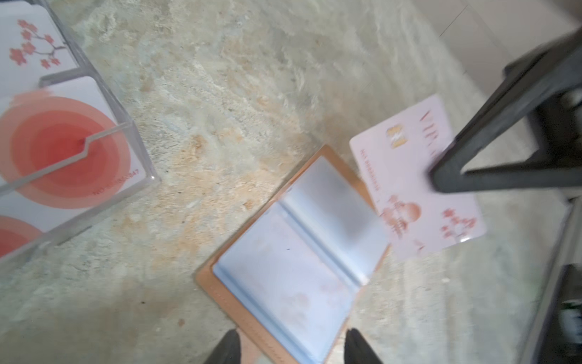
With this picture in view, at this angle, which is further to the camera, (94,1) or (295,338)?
(94,1)

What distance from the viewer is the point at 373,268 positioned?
19.6 cm

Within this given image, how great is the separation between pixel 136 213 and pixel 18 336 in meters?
0.072

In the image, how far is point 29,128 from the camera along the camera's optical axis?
0.115 m

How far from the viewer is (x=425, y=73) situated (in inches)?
15.39

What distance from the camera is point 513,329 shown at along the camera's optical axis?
236 mm

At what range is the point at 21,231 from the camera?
0.404ft

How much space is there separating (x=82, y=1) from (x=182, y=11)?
7.3cm

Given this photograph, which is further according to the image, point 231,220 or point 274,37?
point 274,37

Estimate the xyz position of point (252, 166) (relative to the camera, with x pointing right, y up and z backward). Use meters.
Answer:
(-0.032, 0.011, -0.194)

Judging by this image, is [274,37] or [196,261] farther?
[274,37]

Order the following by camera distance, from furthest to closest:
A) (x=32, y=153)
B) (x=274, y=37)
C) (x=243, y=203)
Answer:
(x=274, y=37) > (x=243, y=203) > (x=32, y=153)

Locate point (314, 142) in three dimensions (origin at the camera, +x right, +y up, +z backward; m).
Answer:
(0.022, 0.034, -0.232)

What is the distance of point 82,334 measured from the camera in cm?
11.5

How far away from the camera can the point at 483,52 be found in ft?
1.661

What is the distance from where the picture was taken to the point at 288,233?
0.591 ft

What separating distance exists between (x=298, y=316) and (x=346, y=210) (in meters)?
0.093

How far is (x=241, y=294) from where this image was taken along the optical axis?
5.89 inches

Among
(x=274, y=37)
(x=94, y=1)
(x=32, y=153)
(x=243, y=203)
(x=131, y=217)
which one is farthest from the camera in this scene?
(x=274, y=37)

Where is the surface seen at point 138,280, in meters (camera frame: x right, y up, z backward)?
(-0.088, -0.053, -0.133)

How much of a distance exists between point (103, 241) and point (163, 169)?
0.055 meters

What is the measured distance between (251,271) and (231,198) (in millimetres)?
52

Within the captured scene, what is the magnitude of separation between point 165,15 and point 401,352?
1.097 feet
